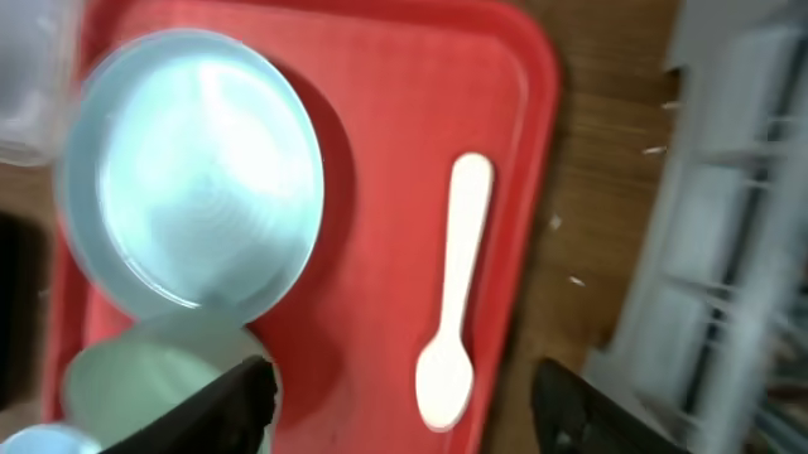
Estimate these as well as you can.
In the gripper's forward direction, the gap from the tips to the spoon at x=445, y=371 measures 4 inches.
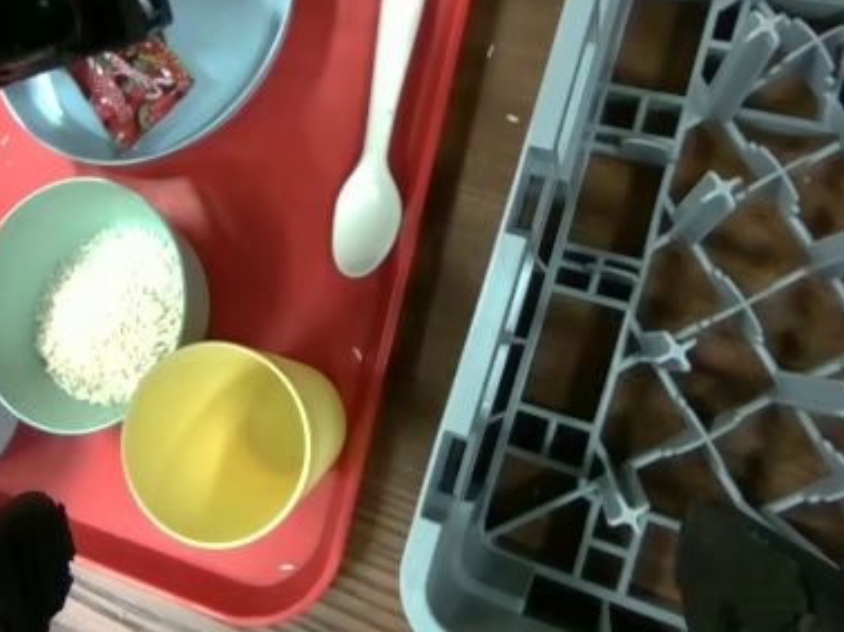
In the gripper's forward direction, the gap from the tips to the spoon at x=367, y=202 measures 10 inches.
